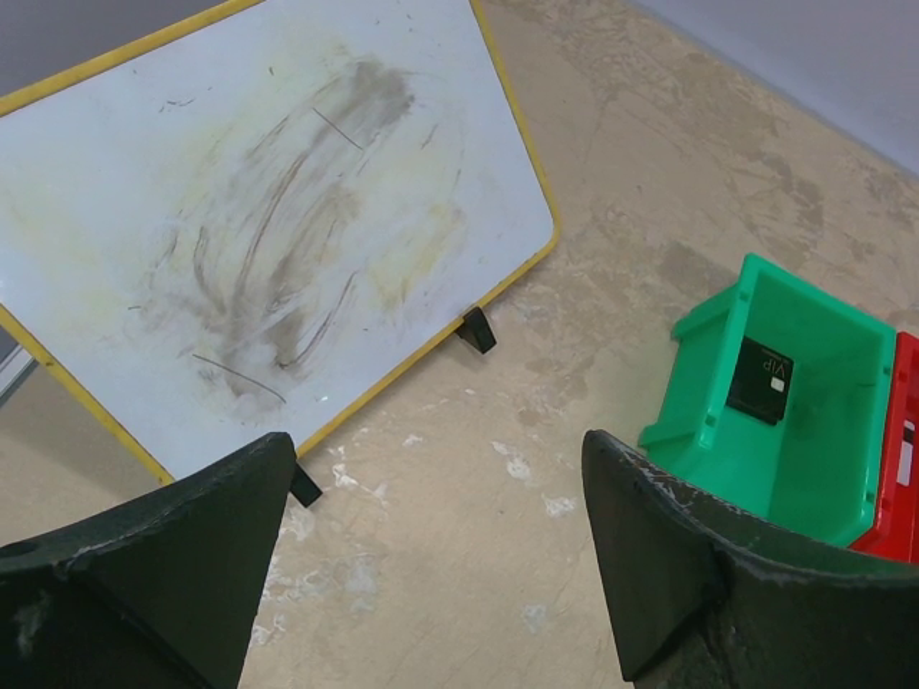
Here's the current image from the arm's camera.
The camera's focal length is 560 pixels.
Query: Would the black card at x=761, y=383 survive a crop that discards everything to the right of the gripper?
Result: no
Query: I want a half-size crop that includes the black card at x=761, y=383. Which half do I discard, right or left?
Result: left
